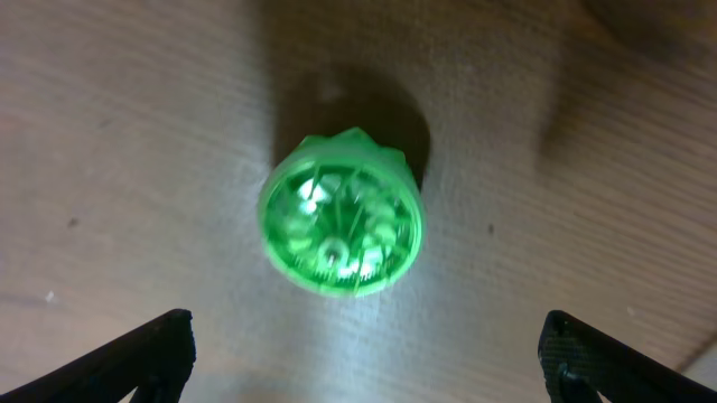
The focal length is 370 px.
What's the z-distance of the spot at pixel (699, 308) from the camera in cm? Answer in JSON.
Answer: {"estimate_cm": 14.4}
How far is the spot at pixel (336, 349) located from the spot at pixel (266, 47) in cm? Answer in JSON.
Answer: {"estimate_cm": 13.2}
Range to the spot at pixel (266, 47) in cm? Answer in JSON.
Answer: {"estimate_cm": 11.1}
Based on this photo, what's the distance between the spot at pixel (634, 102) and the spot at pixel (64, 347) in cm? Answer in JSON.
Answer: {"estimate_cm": 27.0}
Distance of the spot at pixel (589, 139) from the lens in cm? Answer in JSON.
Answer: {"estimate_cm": 11.7}
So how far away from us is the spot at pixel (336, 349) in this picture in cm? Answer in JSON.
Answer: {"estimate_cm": 17.0}
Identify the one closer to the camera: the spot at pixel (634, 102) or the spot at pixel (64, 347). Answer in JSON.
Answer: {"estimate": "spot at pixel (634, 102)"}
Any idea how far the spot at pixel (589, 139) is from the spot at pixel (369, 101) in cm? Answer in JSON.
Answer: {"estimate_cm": 7.2}
